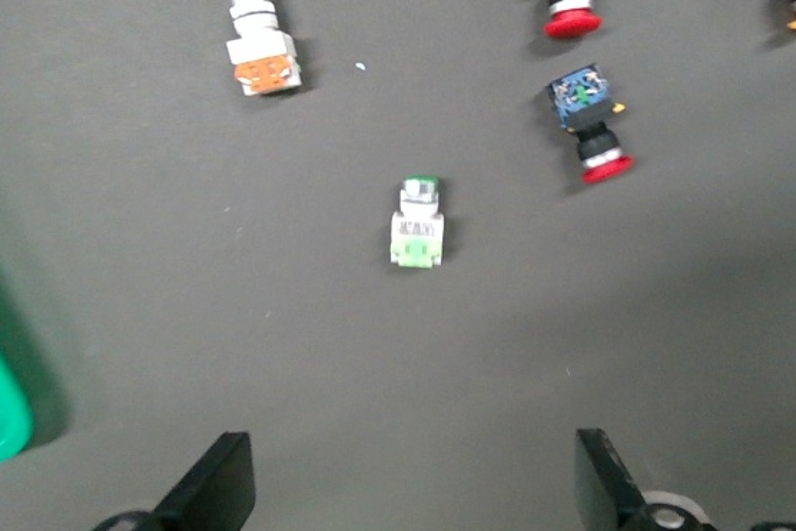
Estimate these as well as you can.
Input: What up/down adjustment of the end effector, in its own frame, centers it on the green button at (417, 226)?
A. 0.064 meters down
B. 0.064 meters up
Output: B
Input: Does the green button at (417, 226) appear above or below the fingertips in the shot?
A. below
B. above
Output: B
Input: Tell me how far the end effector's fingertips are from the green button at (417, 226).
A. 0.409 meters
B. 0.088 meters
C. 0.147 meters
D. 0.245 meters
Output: D
